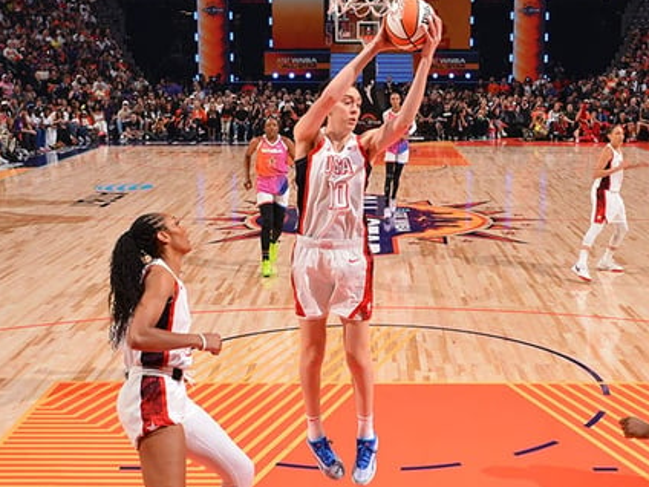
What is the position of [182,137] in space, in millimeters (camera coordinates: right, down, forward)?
(-4305, -3247, 30055)

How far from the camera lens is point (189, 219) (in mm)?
14566

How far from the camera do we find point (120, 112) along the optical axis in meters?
29.7

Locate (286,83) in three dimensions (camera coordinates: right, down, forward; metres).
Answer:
(-1.28, -5.49, 33.62)

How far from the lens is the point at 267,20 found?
3389cm

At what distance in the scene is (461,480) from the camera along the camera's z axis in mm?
5289

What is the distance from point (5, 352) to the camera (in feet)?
25.9

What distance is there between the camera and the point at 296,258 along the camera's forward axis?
475cm

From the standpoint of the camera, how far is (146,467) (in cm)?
377

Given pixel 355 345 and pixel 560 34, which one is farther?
pixel 560 34

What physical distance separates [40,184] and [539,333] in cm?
1328

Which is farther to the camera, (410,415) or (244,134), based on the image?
(244,134)

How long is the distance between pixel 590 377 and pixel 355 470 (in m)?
2.79

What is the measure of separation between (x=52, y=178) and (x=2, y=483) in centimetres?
1548

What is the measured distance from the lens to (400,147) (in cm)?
1400

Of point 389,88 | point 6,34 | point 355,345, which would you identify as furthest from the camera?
point 6,34

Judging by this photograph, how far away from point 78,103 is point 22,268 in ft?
61.5

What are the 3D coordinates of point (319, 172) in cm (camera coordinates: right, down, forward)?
(-2, -34, 468)

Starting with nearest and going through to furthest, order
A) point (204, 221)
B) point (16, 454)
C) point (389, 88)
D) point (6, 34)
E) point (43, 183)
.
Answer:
point (16, 454) < point (204, 221) < point (43, 183) < point (389, 88) < point (6, 34)

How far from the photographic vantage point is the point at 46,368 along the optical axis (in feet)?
24.4

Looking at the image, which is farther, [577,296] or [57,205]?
[57,205]

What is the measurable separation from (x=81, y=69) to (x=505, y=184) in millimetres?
18348

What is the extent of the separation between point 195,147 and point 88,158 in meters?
3.71
